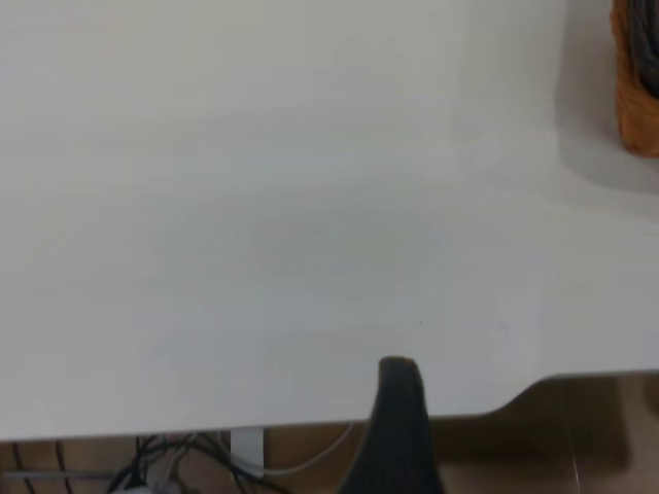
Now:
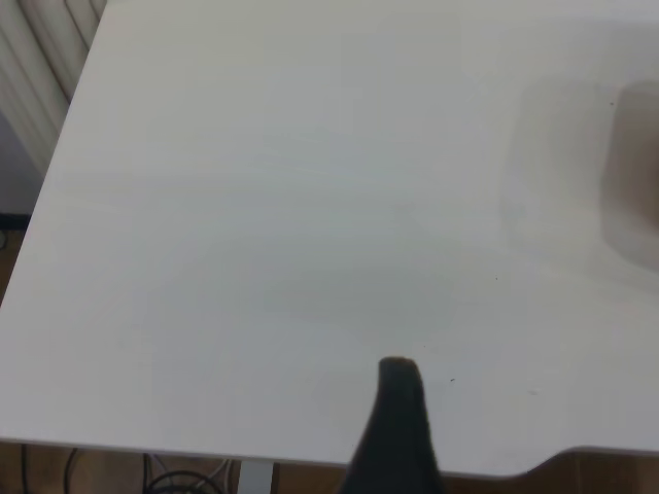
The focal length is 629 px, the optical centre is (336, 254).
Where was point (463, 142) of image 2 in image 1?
[409, 75]
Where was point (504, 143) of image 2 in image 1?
[451, 71]
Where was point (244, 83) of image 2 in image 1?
[169, 35]
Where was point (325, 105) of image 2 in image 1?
[259, 50]
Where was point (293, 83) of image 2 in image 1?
[222, 29]
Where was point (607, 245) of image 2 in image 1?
[564, 167]
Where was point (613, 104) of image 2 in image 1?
[559, 15]
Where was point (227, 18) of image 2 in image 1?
out of view
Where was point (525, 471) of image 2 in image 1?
[502, 406]
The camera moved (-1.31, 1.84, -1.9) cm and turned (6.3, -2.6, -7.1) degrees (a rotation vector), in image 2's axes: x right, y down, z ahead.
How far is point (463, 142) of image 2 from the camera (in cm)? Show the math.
Same point in image 1: (409, 75)
Lens distortion: small
Without the rotation = (409, 75) rotated by (-6.3, 2.6, 7.1) degrees = (453, 159)
Shift in y = 159 - 142 = 17 px
Pixels from centre = 159 - 254 = -95 px
Depth = (focal length * move down - pixels from centre * move ahead) / shift = (629 * 1.84 - (-95) * (-1.9)) / 17 = (1157.36 - 180.5) / 17 = 976.86 / 17 = 57.5 cm
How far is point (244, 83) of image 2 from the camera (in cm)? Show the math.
Same point in image 1: (169, 35)
Lens distortion: small
Without the rotation = (169, 35) rotated by (-6.3, 2.6, 7.1) degrees = (227, 95)
Shift in x = 227 - 244 = -17 px
Pixels from centre = 227 - 336 = -109 px
Depth = (focal length * move right - pixels from centre * move ahead) / shift = (629 * (-1.31) - (-109) * (-1.9)) / (-17) = (-823.99 - 207.1) / (-17) = -1031.09 / (-17) = 60.7 cm
